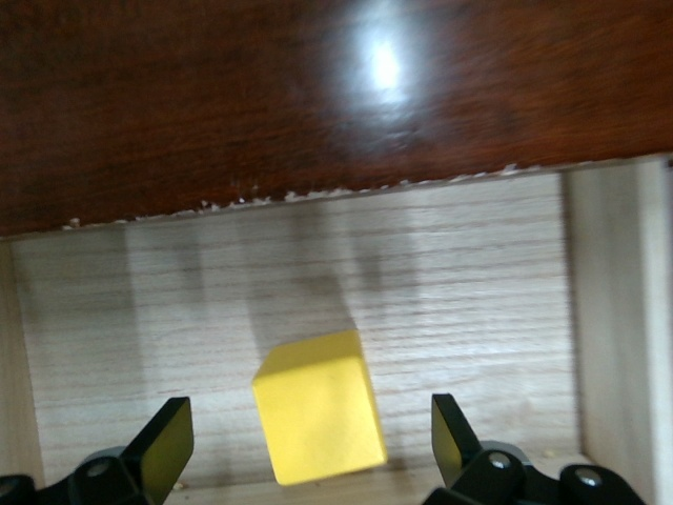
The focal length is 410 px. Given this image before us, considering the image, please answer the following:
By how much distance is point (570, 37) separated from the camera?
0.125 meters

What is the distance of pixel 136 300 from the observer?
22.0 cm

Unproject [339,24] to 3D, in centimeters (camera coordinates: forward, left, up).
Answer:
(12.7, 0.0, 7.2)

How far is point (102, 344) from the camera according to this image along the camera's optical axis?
0.725 ft

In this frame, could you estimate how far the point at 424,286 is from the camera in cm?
21.6

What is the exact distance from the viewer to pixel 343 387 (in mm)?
168

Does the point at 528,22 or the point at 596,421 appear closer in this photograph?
the point at 528,22

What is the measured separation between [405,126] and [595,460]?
8.07 inches

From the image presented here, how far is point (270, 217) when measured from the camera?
216 mm

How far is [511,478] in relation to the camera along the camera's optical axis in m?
0.097

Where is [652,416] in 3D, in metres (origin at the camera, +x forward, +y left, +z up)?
(0.173, -0.134, -0.069)

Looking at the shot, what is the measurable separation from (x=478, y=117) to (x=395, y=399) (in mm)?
153

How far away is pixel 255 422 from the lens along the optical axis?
0.221 m

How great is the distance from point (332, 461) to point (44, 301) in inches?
7.00

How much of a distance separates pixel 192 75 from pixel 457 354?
17.9 cm

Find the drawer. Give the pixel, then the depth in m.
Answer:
[453,285], 0.215 m

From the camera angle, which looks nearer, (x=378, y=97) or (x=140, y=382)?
(x=378, y=97)

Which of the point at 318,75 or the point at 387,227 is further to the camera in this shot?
the point at 387,227
